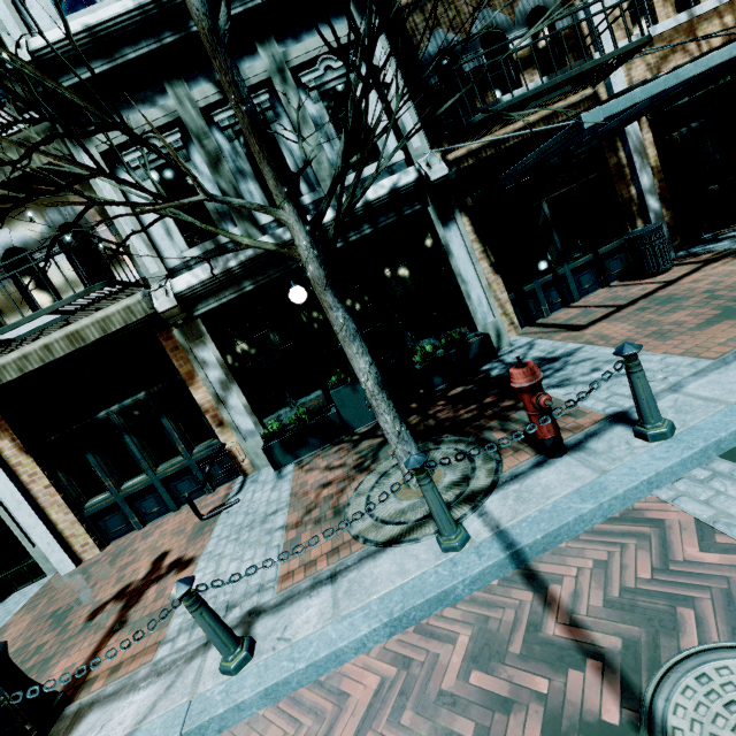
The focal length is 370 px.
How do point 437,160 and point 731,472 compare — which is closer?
point 731,472

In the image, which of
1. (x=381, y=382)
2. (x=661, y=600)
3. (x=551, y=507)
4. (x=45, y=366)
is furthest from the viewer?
(x=45, y=366)

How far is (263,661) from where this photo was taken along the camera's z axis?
284cm

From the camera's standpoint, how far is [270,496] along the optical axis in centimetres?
570

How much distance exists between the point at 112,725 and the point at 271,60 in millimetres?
8507

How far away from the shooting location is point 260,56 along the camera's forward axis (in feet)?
19.9

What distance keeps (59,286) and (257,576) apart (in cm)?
612

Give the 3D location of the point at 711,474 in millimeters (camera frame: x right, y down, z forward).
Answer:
(2580, 799, 2766)

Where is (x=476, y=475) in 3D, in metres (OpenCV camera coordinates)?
(1.12, 1.11, 3.81)

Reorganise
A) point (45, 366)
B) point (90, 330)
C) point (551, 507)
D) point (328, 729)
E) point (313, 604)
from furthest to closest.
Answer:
point (90, 330) → point (45, 366) → point (313, 604) → point (551, 507) → point (328, 729)

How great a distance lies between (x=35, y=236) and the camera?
20.6 ft

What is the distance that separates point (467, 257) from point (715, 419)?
185 inches

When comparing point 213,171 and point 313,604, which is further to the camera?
point 213,171

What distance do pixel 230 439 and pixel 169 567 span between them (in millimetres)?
2315

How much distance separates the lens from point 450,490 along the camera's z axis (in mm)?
3777

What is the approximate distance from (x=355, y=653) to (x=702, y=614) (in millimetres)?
2168

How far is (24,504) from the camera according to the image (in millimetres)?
6438

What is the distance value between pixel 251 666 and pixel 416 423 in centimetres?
367

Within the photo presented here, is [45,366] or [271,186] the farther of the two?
[45,366]

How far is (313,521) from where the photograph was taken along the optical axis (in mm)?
4488

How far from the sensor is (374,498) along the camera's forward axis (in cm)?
429

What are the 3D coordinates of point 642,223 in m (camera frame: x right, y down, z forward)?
(5.73, -3.01, 7.69)

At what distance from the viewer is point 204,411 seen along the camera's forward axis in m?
6.78
